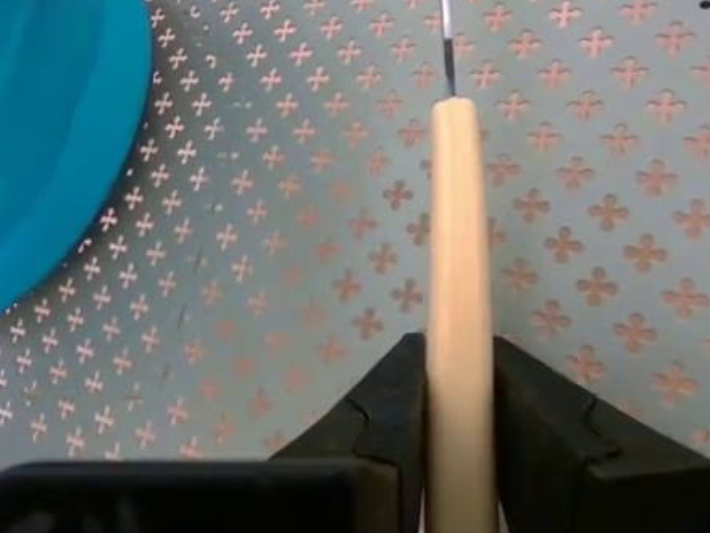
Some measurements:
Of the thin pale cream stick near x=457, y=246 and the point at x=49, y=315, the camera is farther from the point at x=49, y=315.
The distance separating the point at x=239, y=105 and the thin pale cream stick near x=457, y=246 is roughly 9 cm.
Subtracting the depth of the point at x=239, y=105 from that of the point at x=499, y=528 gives -7 cm.
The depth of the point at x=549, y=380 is 8 cm.
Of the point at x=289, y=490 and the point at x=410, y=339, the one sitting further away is the point at x=410, y=339.
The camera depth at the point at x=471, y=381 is 8 cm.
